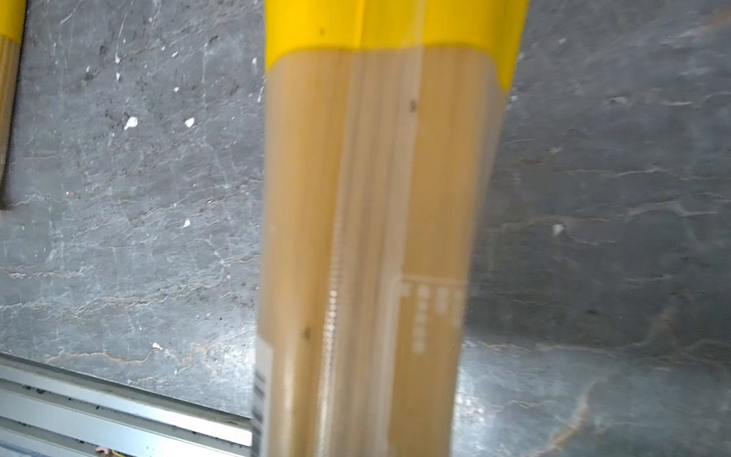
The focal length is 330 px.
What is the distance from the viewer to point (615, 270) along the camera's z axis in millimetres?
207

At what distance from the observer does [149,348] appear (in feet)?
0.783

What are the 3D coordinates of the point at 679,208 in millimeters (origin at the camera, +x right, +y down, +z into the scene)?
(179, -10, 206)

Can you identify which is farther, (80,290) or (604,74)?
(80,290)

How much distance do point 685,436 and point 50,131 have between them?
0.489 metres

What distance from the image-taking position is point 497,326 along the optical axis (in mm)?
212

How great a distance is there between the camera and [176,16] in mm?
256

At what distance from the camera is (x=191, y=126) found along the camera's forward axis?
0.247 meters

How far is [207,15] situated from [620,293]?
33.2 centimetres

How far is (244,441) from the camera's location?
0.225m

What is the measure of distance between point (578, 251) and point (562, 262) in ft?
0.036

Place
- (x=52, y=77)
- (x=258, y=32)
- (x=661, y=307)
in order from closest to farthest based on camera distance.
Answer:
(x=661, y=307) < (x=258, y=32) < (x=52, y=77)

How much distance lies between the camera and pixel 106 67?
261 mm

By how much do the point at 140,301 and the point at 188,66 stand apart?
0.174m

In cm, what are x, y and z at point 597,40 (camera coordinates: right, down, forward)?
(13.8, -10.5, 21.9)

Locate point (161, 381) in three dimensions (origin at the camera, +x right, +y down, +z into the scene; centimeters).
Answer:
(-15.7, 11.0, 23.5)

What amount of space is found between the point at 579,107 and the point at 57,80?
1.294 feet

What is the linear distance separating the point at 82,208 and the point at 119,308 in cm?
8.4

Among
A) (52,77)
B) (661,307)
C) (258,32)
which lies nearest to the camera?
(661,307)

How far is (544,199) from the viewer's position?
0.705ft

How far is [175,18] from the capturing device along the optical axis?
255 millimetres

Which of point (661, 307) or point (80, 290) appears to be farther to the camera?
point (80, 290)

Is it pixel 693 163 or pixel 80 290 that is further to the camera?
pixel 80 290
